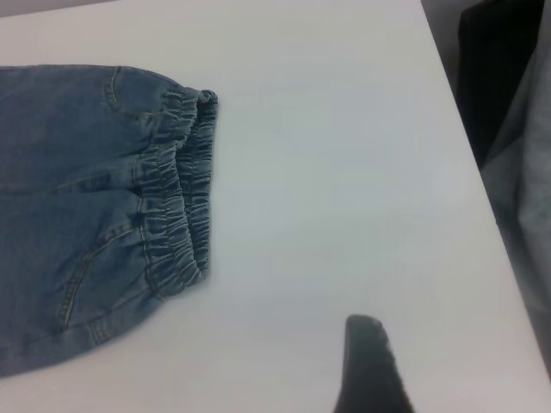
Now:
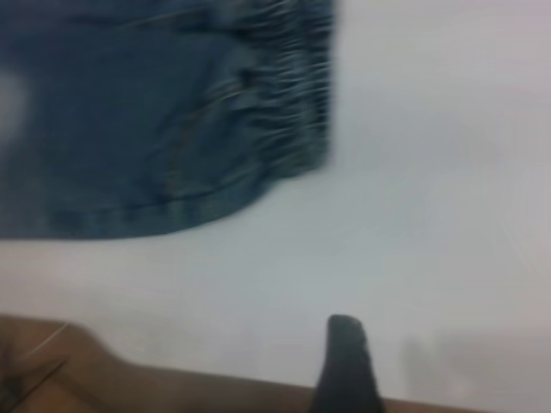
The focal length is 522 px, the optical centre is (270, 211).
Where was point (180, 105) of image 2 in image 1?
[78, 247]
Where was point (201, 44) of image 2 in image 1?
[99, 199]
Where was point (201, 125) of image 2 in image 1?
[97, 260]
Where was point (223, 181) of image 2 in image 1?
[115, 306]
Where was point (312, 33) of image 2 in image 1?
[193, 184]
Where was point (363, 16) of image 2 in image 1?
[232, 170]
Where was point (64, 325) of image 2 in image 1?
out of view
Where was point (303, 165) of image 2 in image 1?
[187, 283]
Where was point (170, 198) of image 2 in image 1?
[65, 328]
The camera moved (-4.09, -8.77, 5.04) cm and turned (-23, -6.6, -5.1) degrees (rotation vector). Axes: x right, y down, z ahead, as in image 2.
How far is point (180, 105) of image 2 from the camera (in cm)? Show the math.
Same point in image 1: (78, 247)
Lens distortion: small
Corrected for the turn = (78, 247) rotated by (23, 6.6, 5.1) degrees = (142, 18)
Disparity in y = 18 - 105 = -87 px
Pixels from centre = 18 - 211 = -193 px
Depth = (focal length * move down - pixels from centre * move ahead) / disparity = (522 * (-8.77) - (-193) * 5.04) / (-87) = (-4577.94 - (-972.72)) / (-87) = -3605.22 / (-87) = 41.4 cm
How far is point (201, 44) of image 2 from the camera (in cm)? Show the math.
Same point in image 1: (99, 199)
Lens distortion: small
Corrected for the turn = (99, 199) rotated by (23, 6.6, 5.1) degrees = (162, -35)
Disparity in y = -35 - 44 = -79 px
Pixels from centre = -35 - 211 = -246 px
Depth = (focal length * move down - pixels from centre * move ahead) / disparity = (522 * (-8.77) - (-246) * 5.04) / (-79) = (-4577.94 - (-1239.84)) / (-79) = -3338.1 / (-79) = 42.3 cm
